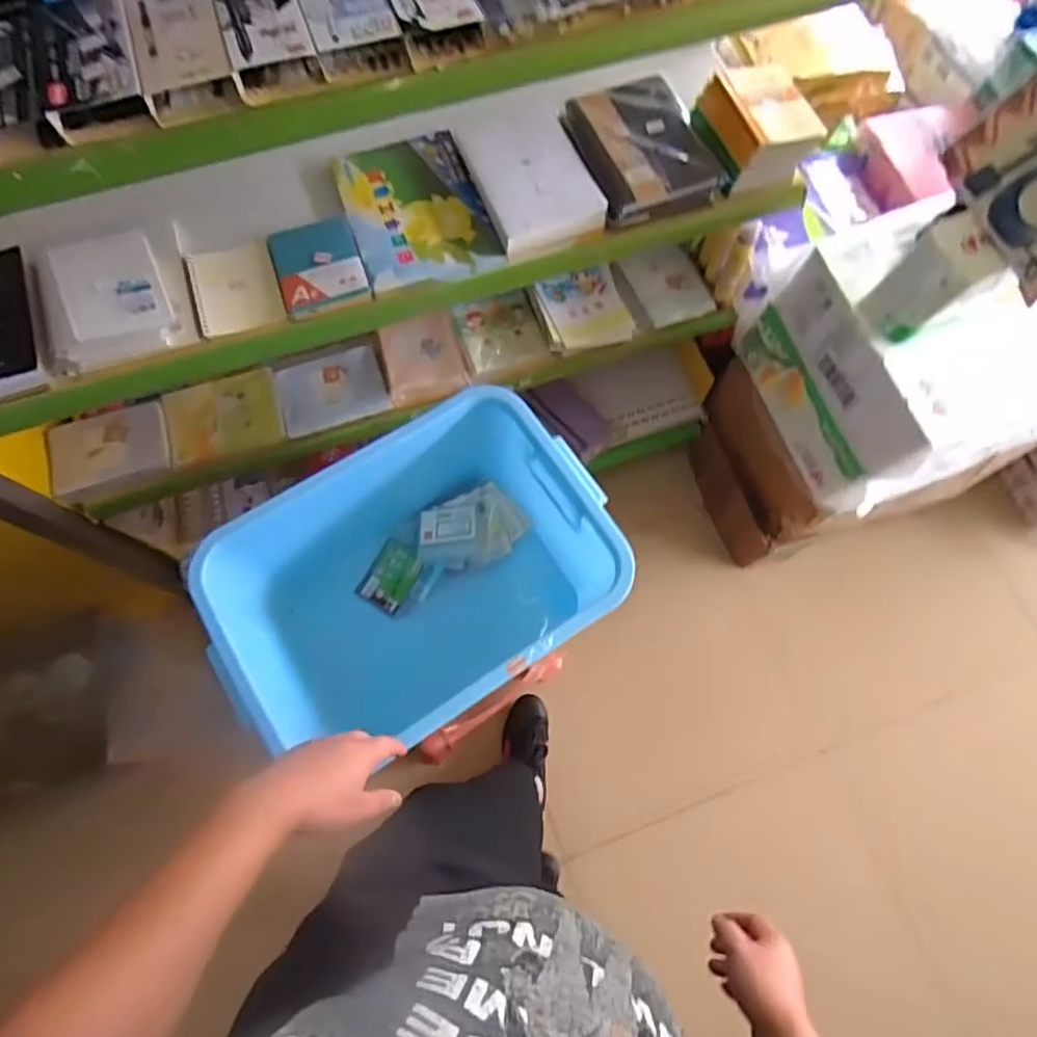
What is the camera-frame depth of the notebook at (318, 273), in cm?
84.4
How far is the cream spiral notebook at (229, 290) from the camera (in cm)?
83.7
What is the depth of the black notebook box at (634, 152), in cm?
88.1
